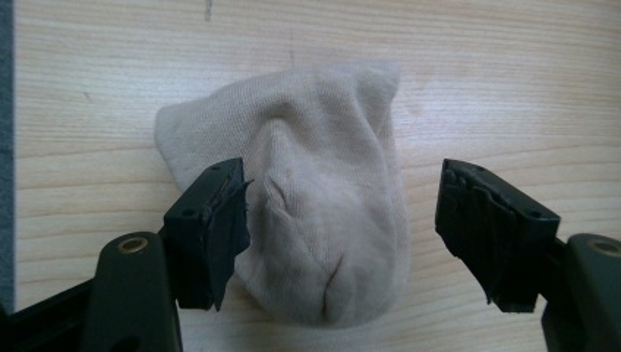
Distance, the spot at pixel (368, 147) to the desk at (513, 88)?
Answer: About 8.9 cm
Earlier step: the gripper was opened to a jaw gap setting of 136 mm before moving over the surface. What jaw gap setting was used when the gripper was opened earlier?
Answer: 136 mm
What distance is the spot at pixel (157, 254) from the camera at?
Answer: About 6.5 cm
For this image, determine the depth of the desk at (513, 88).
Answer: About 15.4 cm
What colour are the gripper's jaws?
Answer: Black
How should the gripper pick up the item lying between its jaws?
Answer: Pinch a raised fold, then lift
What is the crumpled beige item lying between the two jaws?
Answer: A folded piece of knit fabric, possibly a sock
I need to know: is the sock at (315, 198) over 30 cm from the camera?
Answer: No
